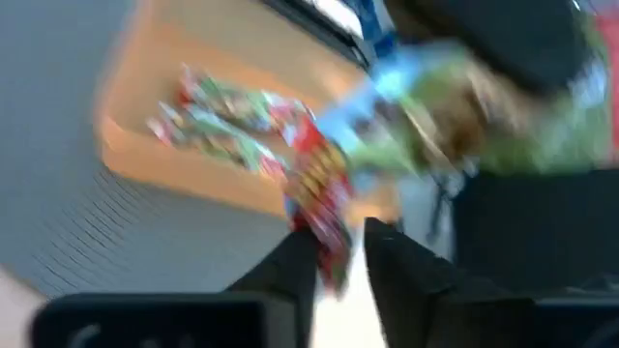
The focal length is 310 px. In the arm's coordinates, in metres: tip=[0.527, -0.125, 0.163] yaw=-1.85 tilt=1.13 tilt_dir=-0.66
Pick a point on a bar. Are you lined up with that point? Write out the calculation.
Bar: at (324, 197)
Where the gripper would land, going straight down: (187, 308)
Error right in the picture ≈ -0.014 m (as if seen from straight overhead; perspective puts the point's pixel right of the landing spot)
Error up in the picture ≈ 0.003 m
Picture right, in the arm's axes = (cos(yaw), sin(yaw)) = (cos(-1.85), sin(-1.85)) = (-0.276, -0.961)
Picture up, in the arm's axes = (-sin(yaw), cos(yaw)) = (0.961, -0.276)
Move = error right × picture right + error up × picture up = -0.014 × (-0.276, -0.961) + 0.003 × (0.961, -0.276) = (0.007, 0.013) m
New position = tip + move = (0.527, -0.125) + (0.007, 0.013) = (0.534, -0.112) m
Distance to move = √(0.007² + 0.013²) = 0.015 m
Lined up (within 0.02 m)? 0.015 < 0.02, so yes
